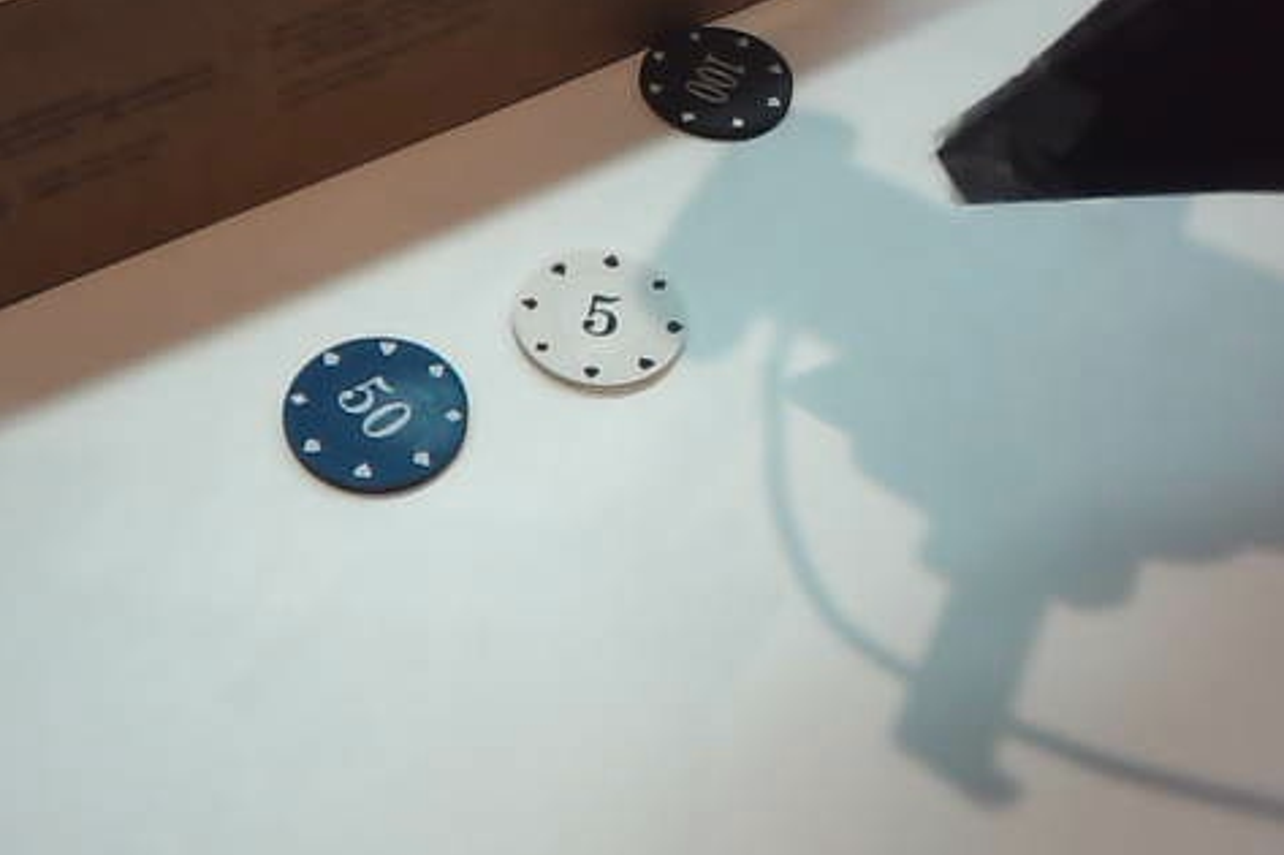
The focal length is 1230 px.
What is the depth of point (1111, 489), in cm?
25.2
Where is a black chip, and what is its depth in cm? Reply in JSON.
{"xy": [718, 85], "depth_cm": 30.9}
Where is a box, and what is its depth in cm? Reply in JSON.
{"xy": [12, 71], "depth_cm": 22.8}
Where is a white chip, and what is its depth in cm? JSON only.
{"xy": [601, 318], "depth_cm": 27.0}
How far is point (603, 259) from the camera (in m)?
0.28
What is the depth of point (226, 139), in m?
0.27
